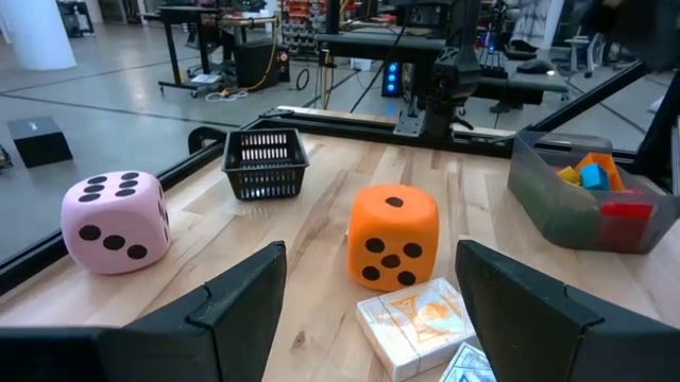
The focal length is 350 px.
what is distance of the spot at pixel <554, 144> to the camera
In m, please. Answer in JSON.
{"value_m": 0.541}
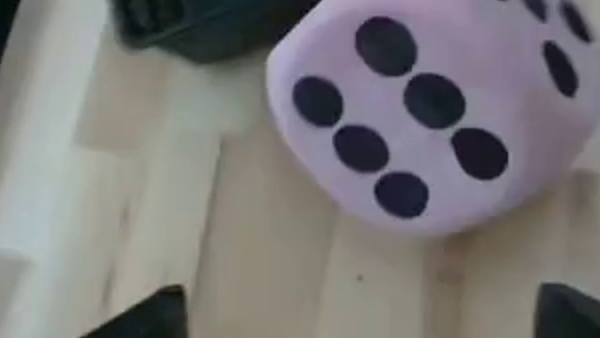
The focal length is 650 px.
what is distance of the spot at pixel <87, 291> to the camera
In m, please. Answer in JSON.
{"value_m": 0.279}
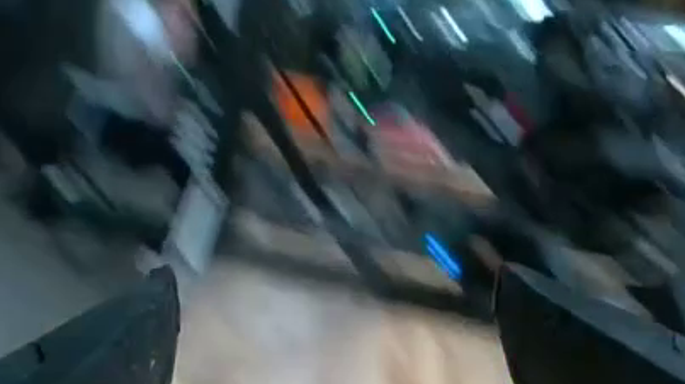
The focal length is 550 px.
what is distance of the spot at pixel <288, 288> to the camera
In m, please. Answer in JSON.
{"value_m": 0.701}
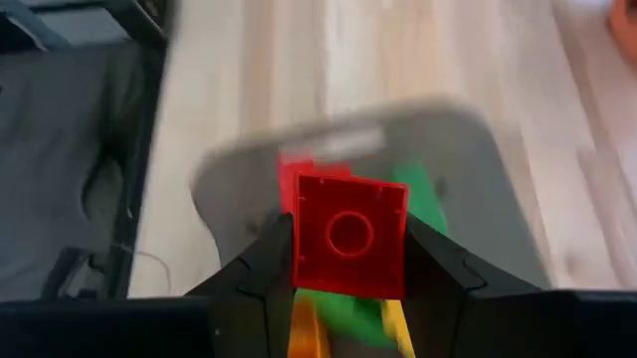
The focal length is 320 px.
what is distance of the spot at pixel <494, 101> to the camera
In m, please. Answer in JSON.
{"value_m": 0.232}
